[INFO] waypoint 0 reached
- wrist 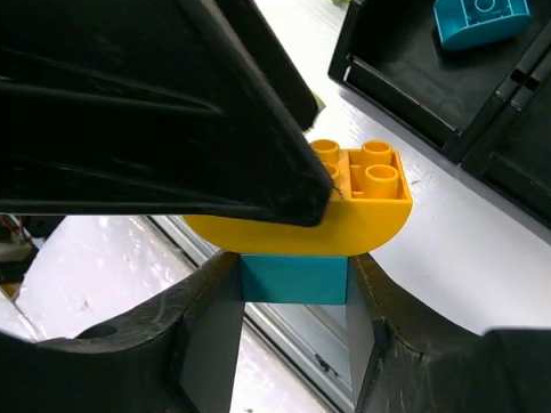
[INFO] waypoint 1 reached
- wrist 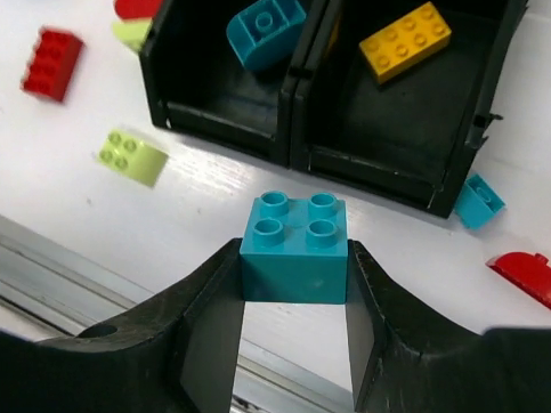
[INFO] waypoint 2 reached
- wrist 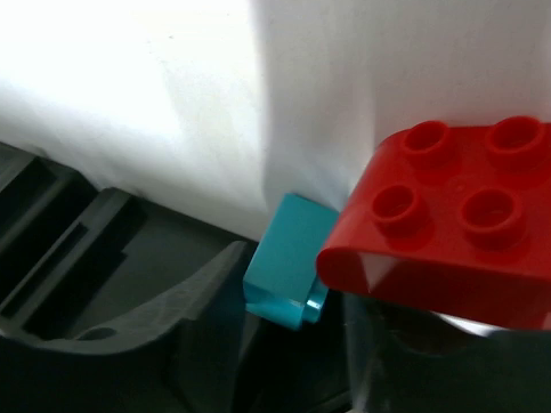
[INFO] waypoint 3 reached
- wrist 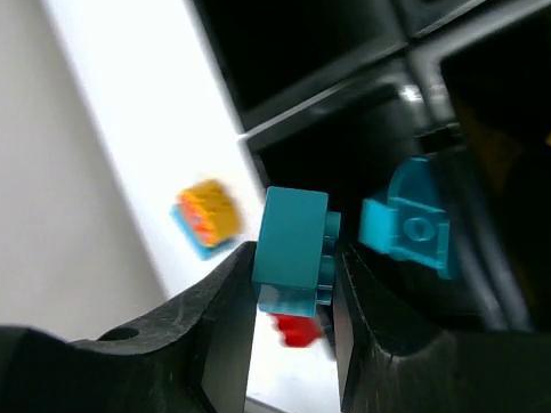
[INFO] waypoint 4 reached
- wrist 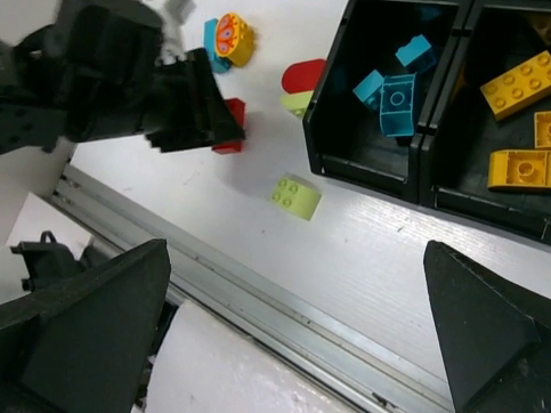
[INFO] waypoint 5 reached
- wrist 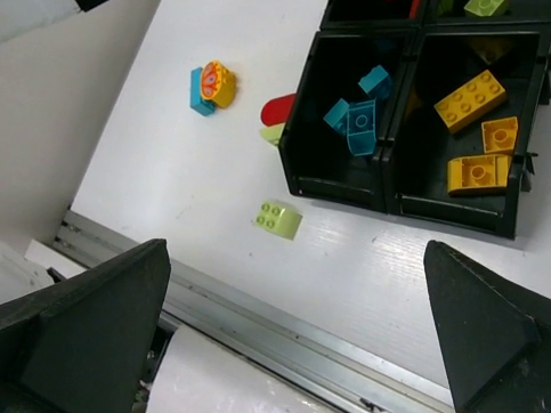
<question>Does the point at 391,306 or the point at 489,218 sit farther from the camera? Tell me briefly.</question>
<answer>The point at 391,306 lies farther out.</answer>
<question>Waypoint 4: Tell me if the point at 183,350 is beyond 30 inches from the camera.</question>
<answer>No</answer>
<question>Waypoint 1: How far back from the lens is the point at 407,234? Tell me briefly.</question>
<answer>Around 13.1 inches.</answer>
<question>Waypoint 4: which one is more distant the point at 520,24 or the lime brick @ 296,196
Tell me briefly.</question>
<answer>It would be the lime brick @ 296,196.</answer>
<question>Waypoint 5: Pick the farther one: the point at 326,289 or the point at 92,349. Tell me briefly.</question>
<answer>The farther one is the point at 326,289.</answer>
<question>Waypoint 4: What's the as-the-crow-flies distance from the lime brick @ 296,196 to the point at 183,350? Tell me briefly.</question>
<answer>Roughly 8.9 inches in a straight line.</answer>
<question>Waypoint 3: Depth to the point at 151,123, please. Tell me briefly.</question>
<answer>Roughly 20.2 inches.</answer>
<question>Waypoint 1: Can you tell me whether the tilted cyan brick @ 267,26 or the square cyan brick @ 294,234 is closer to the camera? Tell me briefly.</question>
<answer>I'd say the square cyan brick.</answer>
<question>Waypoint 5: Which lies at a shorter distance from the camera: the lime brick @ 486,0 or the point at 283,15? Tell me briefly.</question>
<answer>The lime brick @ 486,0 is nearer.</answer>
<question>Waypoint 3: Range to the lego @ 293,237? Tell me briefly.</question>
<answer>Around 5.3 inches.</answer>
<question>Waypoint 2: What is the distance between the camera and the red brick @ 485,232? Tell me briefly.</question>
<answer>It's roughly 2.4 inches from the lens.</answer>
